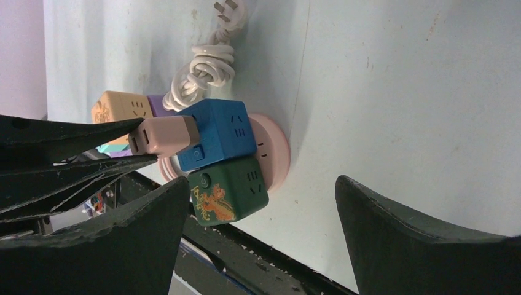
If the robot picked up the round pink socket, which horizontal direction would it need to carry it to reach the purple block near (154,106)? -> Left.
Using the blue cube near (219,115) as the anchor, which vertical direction in the image is the green cube near (227,184)? Answer up or down. -> Down.
When the purple block near (154,106) is the comparison point, does the green cube near (227,184) sit closer to the camera or farther from it? -> Closer.
